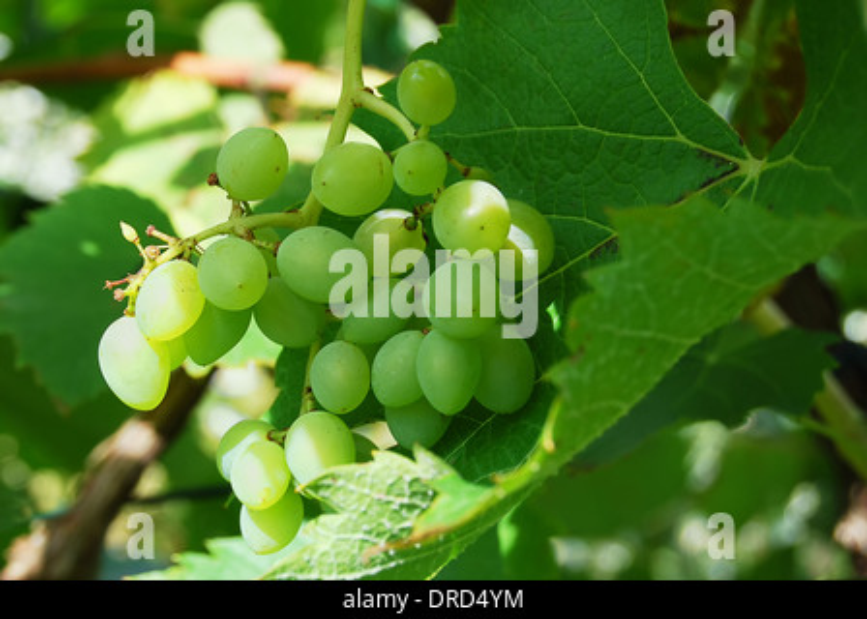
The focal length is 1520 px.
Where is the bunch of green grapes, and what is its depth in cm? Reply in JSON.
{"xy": [343, 304], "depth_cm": 31.4}
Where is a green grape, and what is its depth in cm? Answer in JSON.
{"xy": [134, 364], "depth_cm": 30.0}
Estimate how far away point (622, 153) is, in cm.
33.5
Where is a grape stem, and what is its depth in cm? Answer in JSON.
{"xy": [388, 113], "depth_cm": 31.3}
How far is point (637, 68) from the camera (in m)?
0.34
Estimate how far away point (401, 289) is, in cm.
31.0
